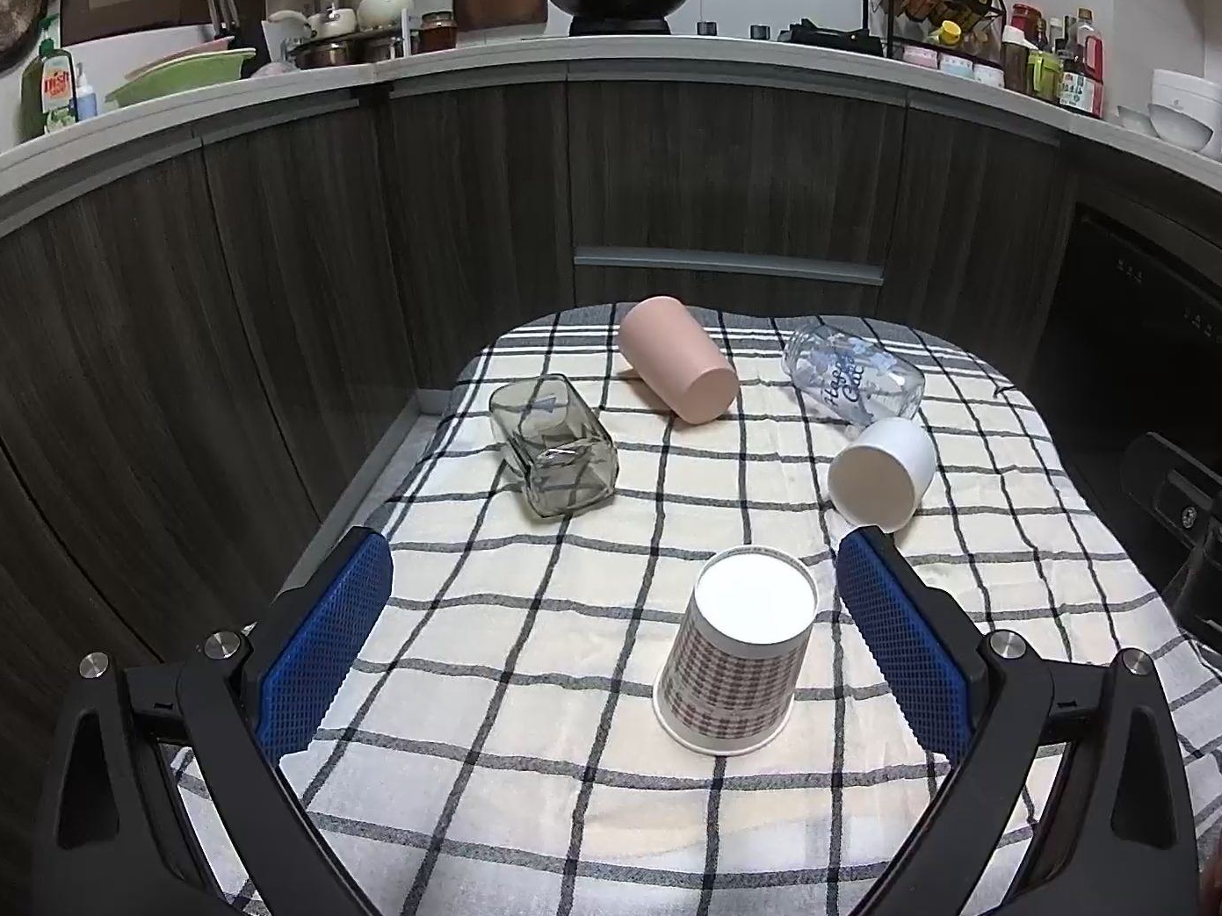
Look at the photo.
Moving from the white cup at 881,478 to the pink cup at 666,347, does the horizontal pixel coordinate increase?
no
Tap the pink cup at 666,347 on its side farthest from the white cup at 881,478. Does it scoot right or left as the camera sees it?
right
